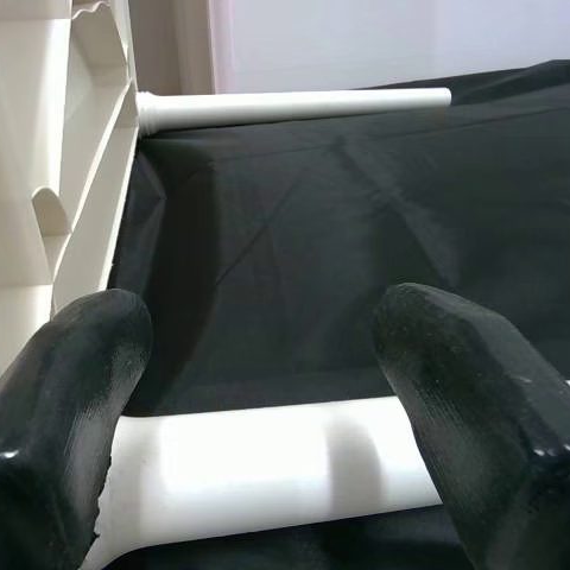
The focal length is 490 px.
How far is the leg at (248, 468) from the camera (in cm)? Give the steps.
Real size ≈ 3.5 cm
Edge pixels: (237, 409), (260, 529)
Size in the image = √((260 - 237)² + (529 - 409)²) = 122 px
Distance from the camera = focal length · real size / size in the image = 490 · 3.5 / 122 = 14.1 cm
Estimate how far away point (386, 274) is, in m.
0.264
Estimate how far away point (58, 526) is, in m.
0.061
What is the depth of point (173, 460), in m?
0.135
